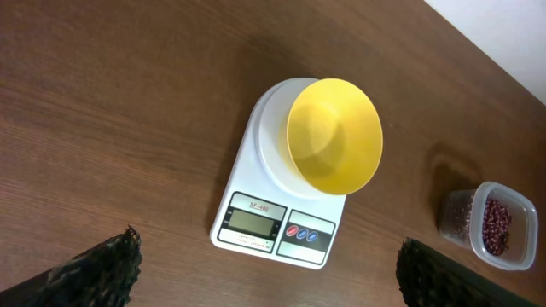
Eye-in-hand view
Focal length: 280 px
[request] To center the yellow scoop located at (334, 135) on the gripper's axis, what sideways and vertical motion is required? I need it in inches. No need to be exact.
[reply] 3 to the right and 2 down
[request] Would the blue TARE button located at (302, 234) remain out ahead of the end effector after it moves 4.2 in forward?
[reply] yes
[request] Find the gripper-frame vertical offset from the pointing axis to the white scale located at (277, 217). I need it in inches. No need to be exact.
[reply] 5 down
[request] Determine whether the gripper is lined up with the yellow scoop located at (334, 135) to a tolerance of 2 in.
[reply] no
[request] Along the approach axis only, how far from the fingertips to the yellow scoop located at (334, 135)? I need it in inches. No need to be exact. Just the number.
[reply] 9
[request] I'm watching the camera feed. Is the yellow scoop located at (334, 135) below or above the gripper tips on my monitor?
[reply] above
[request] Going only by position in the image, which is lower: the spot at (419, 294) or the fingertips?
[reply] the spot at (419, 294)
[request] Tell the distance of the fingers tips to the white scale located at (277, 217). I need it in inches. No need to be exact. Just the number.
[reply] 9
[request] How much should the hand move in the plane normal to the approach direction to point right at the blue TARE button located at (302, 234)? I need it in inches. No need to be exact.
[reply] 1 to the right and 6 down
